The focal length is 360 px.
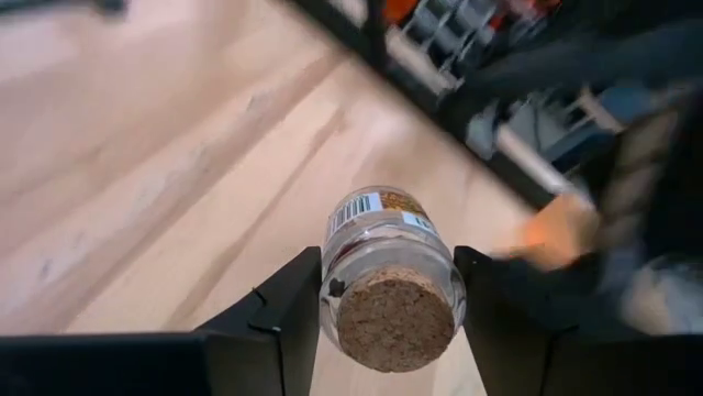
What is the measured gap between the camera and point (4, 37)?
244 mm

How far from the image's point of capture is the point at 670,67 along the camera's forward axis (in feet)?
0.339

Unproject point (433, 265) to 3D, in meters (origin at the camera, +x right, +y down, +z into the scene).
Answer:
(0.020, 0.016, 0.088)

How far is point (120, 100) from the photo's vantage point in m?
0.267

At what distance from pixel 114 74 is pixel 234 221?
0.501ft

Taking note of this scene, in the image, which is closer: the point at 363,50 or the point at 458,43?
the point at 363,50

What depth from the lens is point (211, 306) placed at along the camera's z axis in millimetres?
224

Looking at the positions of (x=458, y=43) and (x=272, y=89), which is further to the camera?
(x=458, y=43)

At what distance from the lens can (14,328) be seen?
170mm

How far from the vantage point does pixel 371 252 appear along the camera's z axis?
0.289 feet

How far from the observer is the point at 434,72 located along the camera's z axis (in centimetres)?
59.3

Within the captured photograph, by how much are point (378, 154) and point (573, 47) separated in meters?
0.310

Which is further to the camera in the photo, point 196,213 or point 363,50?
point 363,50

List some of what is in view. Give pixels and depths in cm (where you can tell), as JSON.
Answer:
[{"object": "small glass jar", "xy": [387, 261]}, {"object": "cork lid", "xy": [397, 319], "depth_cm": 8.4}]

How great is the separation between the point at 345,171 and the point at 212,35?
19.7 cm

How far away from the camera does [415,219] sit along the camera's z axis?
102 millimetres

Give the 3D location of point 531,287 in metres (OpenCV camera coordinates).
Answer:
(0.038, 0.019, 0.075)

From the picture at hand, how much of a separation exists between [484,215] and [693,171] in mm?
359
